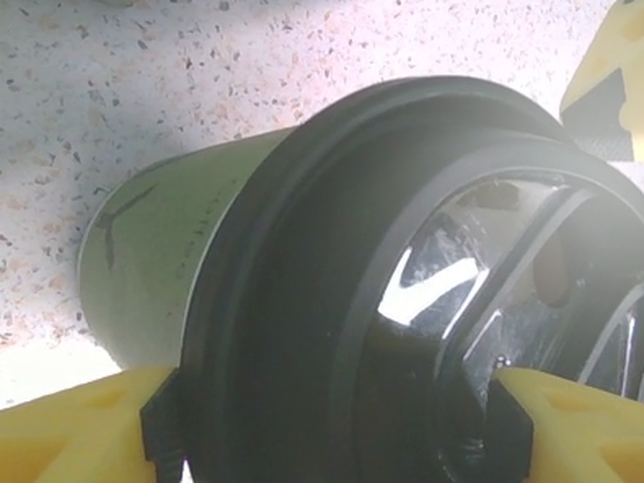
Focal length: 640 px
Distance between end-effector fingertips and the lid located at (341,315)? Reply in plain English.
Straight-line range from the fingertips to the lid located at (341,315): 2.0 cm.
